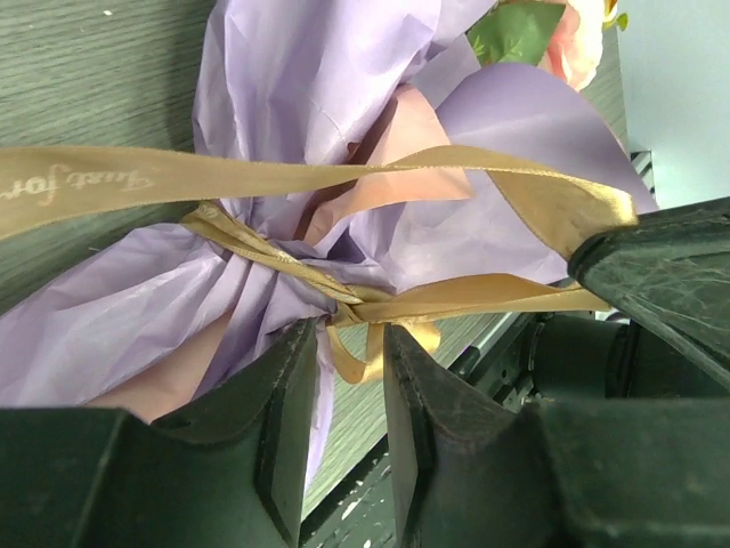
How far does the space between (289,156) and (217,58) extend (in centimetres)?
3.9

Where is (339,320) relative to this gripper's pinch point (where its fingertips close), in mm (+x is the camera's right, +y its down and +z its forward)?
(-2, -4, 4)

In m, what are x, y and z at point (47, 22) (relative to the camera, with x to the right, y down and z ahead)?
(-0.100, -0.079, 0.151)

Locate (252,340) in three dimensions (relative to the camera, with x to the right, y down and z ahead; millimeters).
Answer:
(-33, 20, 144)

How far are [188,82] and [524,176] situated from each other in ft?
0.44

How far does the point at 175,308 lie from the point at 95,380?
27 millimetres

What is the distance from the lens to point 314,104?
0.15 m

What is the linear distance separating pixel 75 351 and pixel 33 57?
9.7 centimetres

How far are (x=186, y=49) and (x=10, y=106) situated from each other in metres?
0.06

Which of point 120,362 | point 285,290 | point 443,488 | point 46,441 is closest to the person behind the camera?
point 46,441

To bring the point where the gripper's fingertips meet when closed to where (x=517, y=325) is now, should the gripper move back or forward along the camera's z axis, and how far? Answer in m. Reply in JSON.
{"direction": "forward", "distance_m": 0.210}

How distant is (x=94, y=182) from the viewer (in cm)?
11.7

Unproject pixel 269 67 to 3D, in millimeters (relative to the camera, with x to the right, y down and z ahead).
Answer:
(-30, -65, 154)

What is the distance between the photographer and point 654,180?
56.1 cm

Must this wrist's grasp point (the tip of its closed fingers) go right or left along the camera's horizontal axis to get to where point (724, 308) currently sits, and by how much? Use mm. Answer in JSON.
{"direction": "right", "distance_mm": 89}

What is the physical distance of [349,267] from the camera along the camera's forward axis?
0.490 feet

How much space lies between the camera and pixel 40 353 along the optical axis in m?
0.12

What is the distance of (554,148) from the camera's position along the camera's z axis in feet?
0.53

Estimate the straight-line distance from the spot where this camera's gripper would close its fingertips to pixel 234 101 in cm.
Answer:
8.0

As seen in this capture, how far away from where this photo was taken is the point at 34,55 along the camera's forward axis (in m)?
0.15

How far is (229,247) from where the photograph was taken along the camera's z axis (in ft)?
0.48

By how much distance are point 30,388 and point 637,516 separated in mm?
126

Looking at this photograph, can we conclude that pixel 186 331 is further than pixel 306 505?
No

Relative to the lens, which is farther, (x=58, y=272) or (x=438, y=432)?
(x=58, y=272)

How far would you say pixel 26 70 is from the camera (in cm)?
14.9

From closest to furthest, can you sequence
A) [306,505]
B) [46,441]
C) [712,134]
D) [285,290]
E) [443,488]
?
[46,441]
[443,488]
[285,290]
[306,505]
[712,134]
